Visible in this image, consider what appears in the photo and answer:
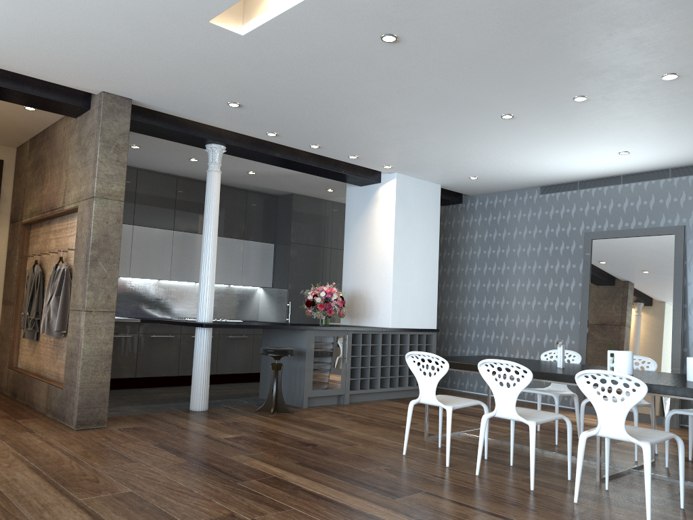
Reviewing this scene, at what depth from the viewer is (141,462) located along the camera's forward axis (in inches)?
165

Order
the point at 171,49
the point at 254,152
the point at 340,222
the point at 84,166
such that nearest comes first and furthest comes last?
the point at 171,49 → the point at 84,166 → the point at 254,152 → the point at 340,222

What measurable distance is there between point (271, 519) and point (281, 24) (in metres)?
3.05

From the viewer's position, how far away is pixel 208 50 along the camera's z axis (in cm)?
445

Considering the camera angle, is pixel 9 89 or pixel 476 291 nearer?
pixel 9 89

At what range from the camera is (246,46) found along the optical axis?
14.3ft

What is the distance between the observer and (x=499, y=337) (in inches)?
342

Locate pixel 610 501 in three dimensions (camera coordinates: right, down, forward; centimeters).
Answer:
(166, 152, 377)

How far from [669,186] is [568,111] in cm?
259

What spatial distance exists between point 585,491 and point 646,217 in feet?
14.6

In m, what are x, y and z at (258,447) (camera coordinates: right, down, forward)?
(-0.70, 1.50, 4.83)

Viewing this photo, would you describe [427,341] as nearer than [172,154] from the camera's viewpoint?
No

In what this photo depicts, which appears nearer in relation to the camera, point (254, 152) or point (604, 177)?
point (254, 152)

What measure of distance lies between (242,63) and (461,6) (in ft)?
5.95

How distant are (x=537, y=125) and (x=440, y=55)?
1.88 meters

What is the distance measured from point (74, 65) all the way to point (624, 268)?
6.40m

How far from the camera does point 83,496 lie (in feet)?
11.2

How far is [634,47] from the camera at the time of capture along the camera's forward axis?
162 inches

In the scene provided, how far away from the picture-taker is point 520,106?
5330 millimetres

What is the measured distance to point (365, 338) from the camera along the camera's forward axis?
7697mm

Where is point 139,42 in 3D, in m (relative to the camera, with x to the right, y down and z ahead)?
(-1.51, -1.58, 4.36)

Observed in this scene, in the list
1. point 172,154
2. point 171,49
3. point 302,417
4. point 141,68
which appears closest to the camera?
point 171,49

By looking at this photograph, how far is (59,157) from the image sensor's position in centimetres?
618
